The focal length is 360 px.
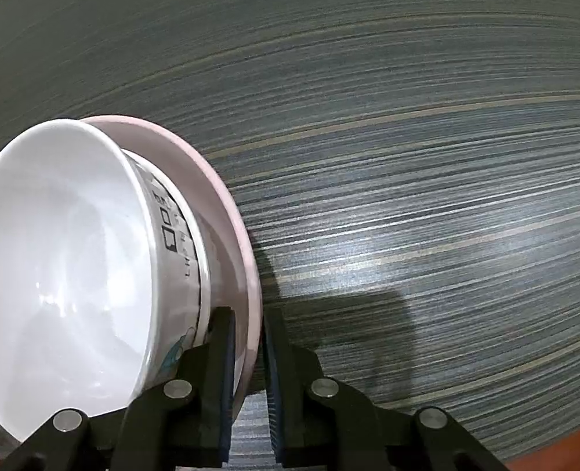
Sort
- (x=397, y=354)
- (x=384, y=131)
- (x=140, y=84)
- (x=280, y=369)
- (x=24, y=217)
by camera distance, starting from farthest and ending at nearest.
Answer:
(x=140, y=84), (x=384, y=131), (x=397, y=354), (x=24, y=217), (x=280, y=369)

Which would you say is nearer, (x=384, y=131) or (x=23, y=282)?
(x=23, y=282)

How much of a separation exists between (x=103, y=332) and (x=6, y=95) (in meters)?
0.263

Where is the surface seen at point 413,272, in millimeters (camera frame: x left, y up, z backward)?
(-57, -17, -158)

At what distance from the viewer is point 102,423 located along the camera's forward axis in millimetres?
64

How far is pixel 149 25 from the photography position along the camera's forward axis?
214mm

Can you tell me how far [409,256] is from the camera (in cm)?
16.0

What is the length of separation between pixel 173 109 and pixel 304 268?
0.393 ft

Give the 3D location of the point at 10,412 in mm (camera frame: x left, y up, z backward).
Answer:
(95, -65, -86)

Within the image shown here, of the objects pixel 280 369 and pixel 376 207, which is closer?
pixel 280 369

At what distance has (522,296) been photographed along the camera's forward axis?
148mm

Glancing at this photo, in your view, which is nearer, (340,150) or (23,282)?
(23,282)

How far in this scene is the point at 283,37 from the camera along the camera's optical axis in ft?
0.637

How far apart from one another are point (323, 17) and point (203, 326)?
193mm

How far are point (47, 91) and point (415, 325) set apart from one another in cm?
29.8

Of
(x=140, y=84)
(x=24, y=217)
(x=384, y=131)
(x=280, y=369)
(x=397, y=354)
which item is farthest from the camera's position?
(x=140, y=84)

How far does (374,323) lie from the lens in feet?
0.512

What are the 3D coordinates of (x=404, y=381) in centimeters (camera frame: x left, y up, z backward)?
(-5.4, -6.6, -14.9)

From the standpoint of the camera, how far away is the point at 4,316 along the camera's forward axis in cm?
10.9

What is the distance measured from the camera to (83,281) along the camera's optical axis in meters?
0.130

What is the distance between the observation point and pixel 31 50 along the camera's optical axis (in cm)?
23.7

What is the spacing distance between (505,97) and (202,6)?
208 mm

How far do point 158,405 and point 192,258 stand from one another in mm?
45
